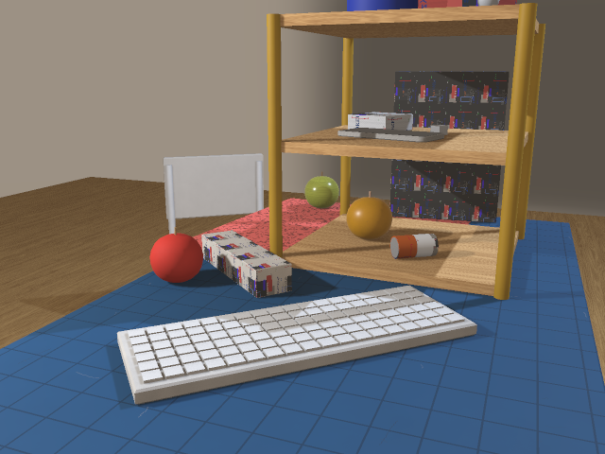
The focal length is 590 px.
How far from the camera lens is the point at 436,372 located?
557 millimetres

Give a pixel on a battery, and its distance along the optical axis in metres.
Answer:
[414, 246], 0.834 metres

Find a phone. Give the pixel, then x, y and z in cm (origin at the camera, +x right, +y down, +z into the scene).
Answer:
(391,134), at (12.6, -13.0, 83.1)

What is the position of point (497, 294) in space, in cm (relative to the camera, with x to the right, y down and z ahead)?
(24.4, 8.4, 73.6)

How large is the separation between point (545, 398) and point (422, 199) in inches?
25.90

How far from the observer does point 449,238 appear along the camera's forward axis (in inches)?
37.42

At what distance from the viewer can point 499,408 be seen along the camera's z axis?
19.58 inches

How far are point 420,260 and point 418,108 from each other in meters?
0.376

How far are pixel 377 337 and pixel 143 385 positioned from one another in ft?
0.762

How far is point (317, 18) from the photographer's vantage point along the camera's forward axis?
2.476 feet

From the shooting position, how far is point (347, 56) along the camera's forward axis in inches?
41.21

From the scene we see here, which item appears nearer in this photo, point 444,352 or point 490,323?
point 444,352

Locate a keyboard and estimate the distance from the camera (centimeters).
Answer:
[282, 340], 58.3 centimeters

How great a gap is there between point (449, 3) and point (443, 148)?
0.180 metres

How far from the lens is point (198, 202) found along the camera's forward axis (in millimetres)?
2501

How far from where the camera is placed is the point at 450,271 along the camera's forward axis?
792 mm

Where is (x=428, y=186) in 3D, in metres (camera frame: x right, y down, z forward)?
(0.242, -0.077, 1.128)

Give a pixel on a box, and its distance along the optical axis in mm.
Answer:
(248, 263), 753 mm

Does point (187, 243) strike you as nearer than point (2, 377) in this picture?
No

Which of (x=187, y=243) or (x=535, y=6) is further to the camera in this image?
(x=187, y=243)

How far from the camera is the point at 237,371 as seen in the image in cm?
53.1
